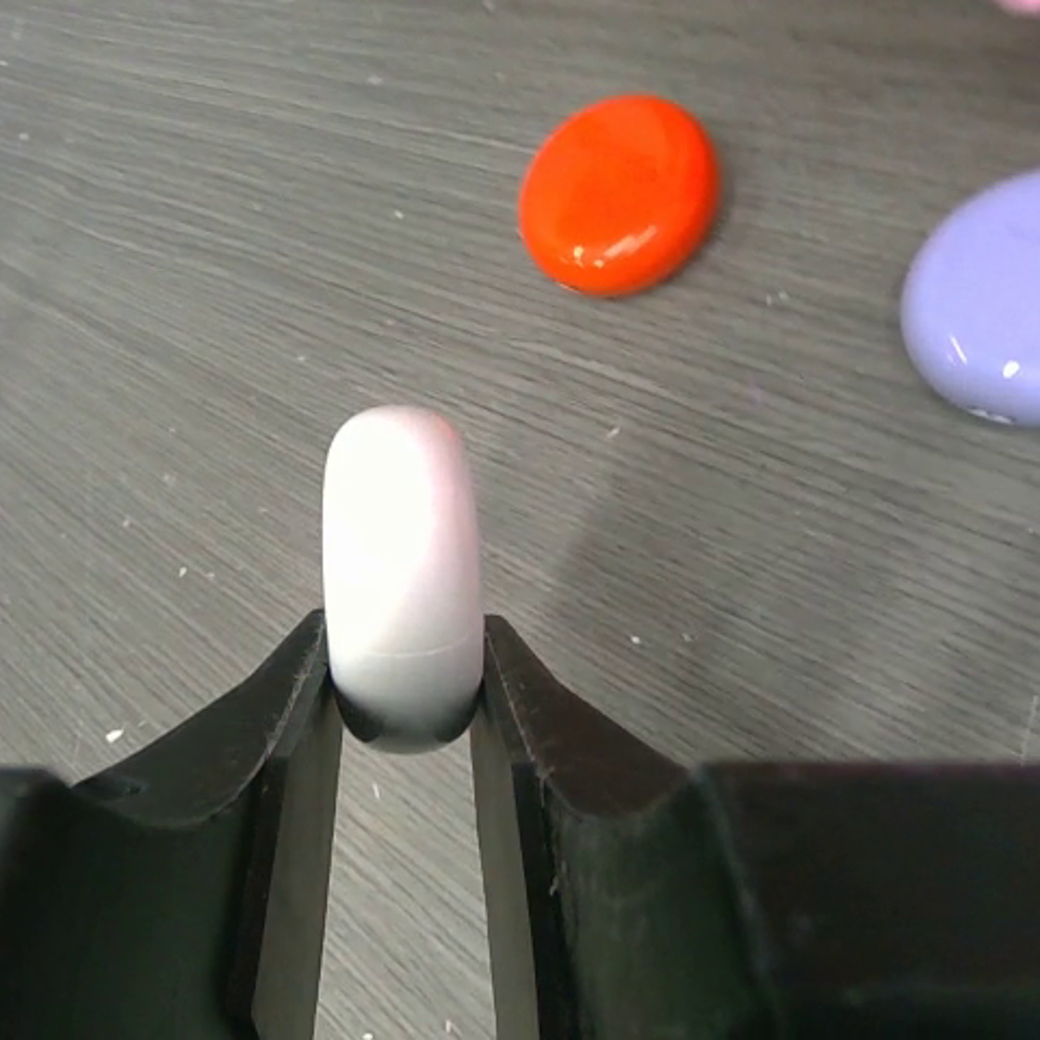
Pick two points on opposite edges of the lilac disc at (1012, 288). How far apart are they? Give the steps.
Physical size ≈ 4.6 cm
Edges: (1012, 178), (1012, 421)
Apparent size = 421 - 178 = 243 px
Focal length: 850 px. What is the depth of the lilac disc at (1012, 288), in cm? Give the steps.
Depth = focal length × physical size / apparent size = 850 × 4.6 / 243 = 16.1 cm
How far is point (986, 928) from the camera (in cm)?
3.0
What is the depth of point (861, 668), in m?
0.17
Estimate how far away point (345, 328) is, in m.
0.26
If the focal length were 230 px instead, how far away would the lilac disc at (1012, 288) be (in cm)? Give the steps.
Depth = focal length × physical size / apparent size = 230 × 4.6 / 243 = 4.4 cm
